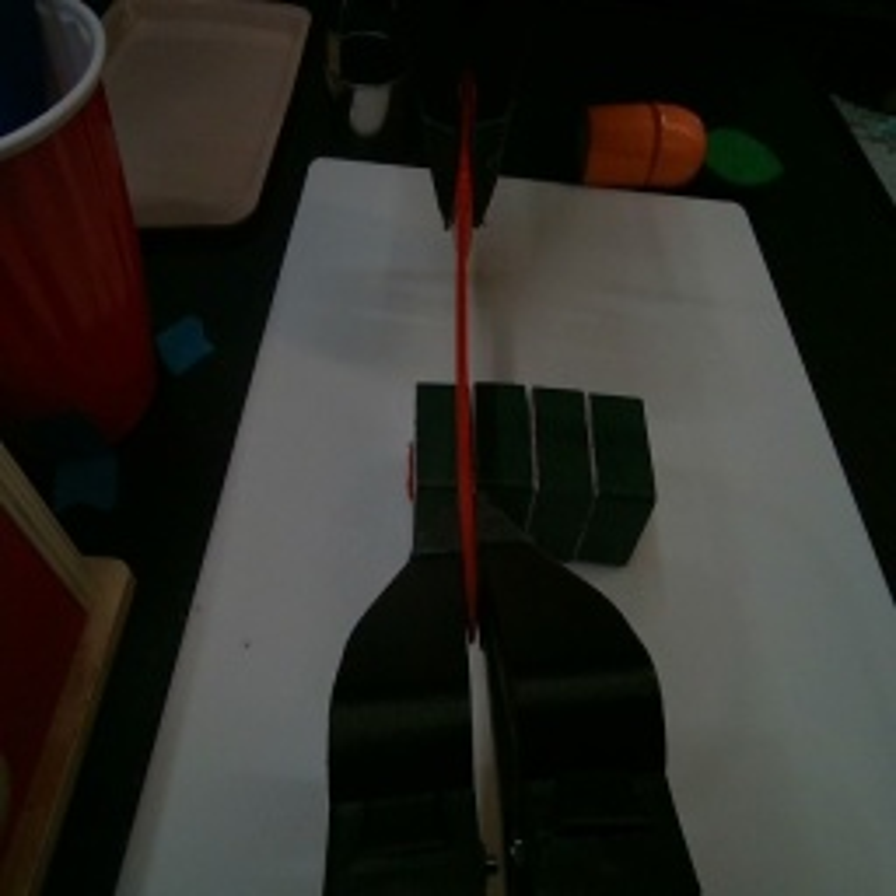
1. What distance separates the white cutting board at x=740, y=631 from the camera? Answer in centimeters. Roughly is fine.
Roughly 20 centimeters.
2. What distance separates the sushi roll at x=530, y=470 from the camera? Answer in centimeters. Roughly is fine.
Roughly 18 centimeters.
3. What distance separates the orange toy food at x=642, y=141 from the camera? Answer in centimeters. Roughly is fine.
Roughly 33 centimeters.
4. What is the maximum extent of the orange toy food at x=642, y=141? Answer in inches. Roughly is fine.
That's around 3 inches.
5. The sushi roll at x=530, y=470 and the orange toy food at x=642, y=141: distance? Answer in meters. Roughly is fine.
Around 0.23 meters.
